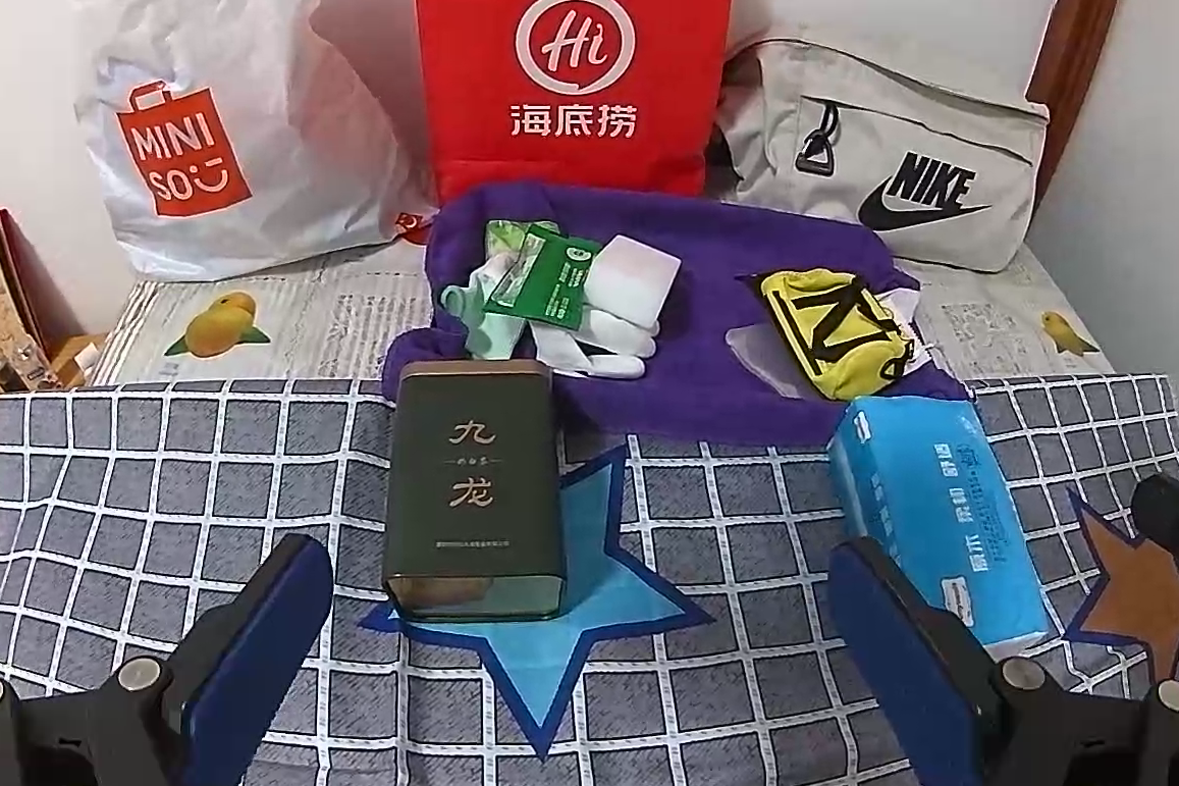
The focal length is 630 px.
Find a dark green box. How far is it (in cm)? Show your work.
Location: (475, 515)
Edge pixels: (388, 490), (557, 490)
Span in the image = 557 − 388 = 169 px
Actual span ≈ 7.7 cm
Distance = focal length × actual span / span in the image = 630 × 7.7 / 169 = 28.7 cm
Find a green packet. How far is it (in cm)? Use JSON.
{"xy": [542, 285], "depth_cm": 38.2}
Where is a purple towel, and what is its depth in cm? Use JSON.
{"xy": [695, 390], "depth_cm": 35.2}
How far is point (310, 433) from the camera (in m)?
0.342
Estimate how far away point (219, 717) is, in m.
0.063
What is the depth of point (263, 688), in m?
0.077
